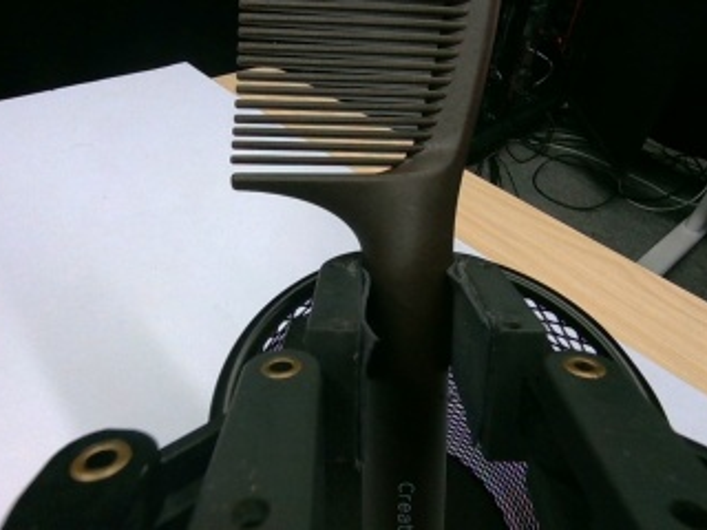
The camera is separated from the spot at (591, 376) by 6.6 cm.
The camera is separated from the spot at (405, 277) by 8.5 cm.
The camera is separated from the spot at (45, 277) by 24.9 cm.
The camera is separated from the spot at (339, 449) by 7.6 cm.
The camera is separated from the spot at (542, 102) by 169.0 cm.
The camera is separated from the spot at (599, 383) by 6.4 cm.
